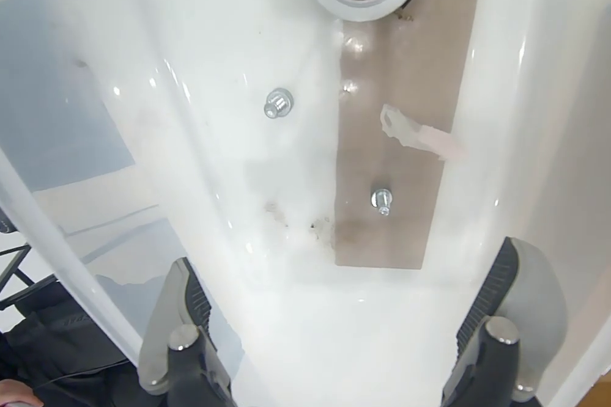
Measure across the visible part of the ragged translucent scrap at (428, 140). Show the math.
Real size ~ 4.9 cm
Edges: (379, 117), (459, 155)
Size in pixels = sqrt((459 - 379)**2 + (155 - 117)**2) = 89 px
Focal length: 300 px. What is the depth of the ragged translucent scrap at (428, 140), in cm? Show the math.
Depth = focal length * real size / size in pixels = 300 * 4.9 / 89 = 16.5 cm
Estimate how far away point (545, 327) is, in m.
0.084
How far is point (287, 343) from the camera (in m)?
0.277
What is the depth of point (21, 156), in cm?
7.9
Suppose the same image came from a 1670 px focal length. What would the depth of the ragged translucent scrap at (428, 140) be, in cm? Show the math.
Depth = focal length * real size / size in pixels = 1670 * 4.9 / 89 = 91.9 cm
